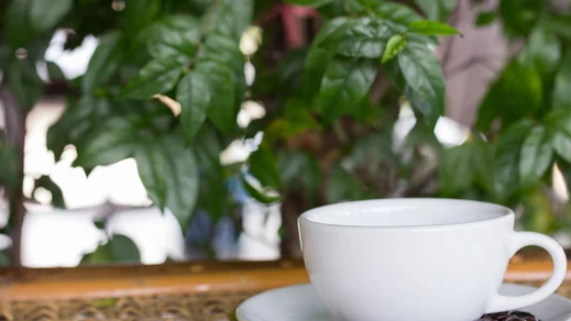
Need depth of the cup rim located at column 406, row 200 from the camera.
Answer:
647 millimeters
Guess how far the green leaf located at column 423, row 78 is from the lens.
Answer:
652 millimeters
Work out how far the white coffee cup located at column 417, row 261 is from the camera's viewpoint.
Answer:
560 millimeters
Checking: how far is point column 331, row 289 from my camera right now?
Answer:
585 millimeters
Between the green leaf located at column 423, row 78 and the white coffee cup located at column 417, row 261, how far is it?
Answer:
129 millimeters
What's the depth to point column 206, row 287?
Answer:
749 millimeters
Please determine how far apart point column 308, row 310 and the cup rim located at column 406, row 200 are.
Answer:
76 millimeters
